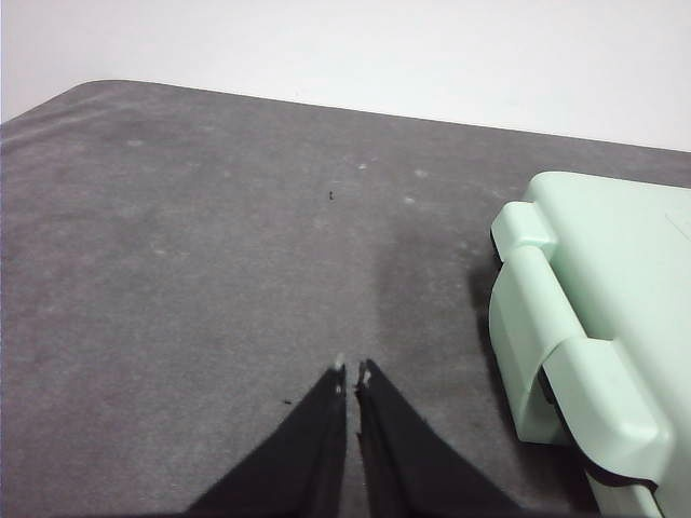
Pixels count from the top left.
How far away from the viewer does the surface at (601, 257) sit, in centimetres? approx. 24.4 centimetres
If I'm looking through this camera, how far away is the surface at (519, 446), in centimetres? approx. 25.1 centimetres
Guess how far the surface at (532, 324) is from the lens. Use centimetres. approx. 22.9 centimetres
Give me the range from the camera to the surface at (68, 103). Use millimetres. approx. 585 millimetres
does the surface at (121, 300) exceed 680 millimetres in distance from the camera no
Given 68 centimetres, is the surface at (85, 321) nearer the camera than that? yes
